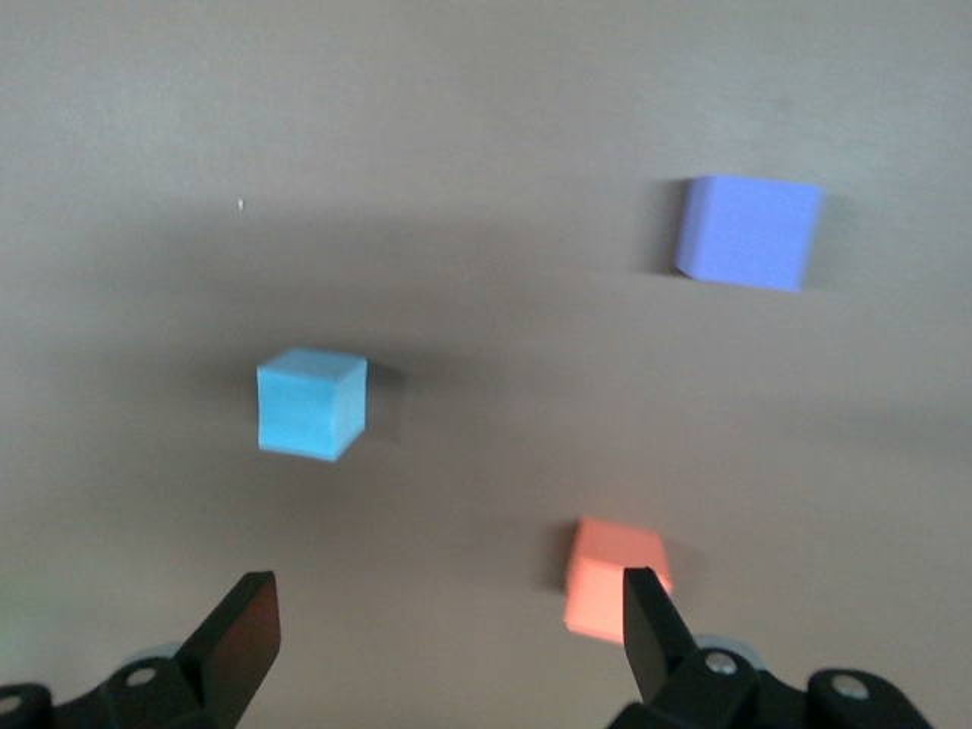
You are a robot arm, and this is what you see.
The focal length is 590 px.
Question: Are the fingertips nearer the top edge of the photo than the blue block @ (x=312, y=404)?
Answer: No

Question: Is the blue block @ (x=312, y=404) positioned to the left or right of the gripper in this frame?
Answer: Left

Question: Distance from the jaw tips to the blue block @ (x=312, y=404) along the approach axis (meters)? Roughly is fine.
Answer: 0.24 meters

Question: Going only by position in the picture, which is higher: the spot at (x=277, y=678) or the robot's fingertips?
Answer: The robot's fingertips

